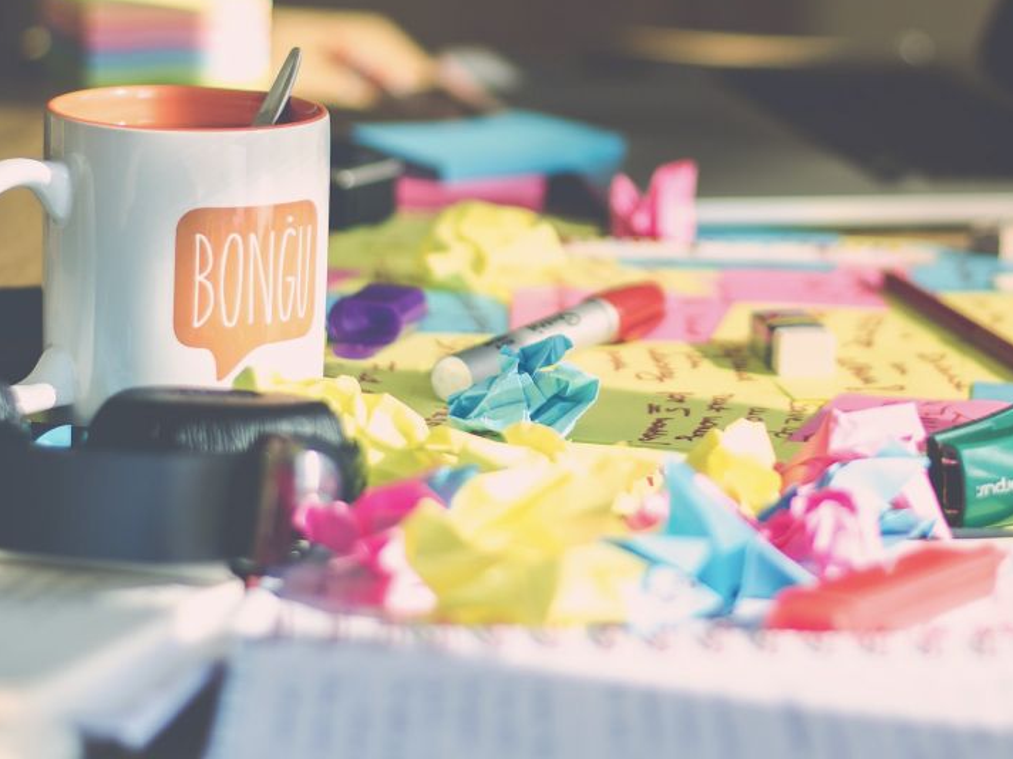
In this image, the depth of the blue sticky note seen at (497, 145) is roughly 42.2 inches.
The white ceramic mug lies at roughly 28.6 inches from the camera.
The blue sticky note seen at (497, 145) and the headphone ear cup seen at (216, 422) are 16.1 inches apart.
